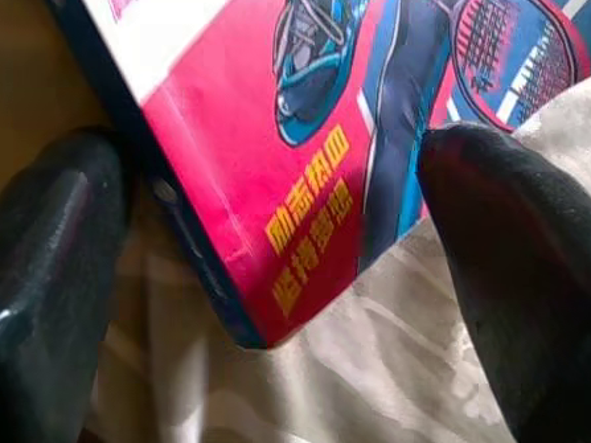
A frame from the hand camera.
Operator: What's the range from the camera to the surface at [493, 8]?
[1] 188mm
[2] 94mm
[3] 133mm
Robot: 3
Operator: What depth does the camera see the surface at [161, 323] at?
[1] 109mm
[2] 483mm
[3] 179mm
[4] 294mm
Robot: 1
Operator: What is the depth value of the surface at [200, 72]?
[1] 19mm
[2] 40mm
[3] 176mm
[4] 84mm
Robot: 4
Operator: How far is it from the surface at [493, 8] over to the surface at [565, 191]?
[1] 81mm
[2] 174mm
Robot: 1
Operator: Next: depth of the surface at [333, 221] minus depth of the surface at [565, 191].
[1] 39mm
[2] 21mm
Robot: 1
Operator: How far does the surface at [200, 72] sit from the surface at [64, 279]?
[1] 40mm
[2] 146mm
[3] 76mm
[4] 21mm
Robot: 1
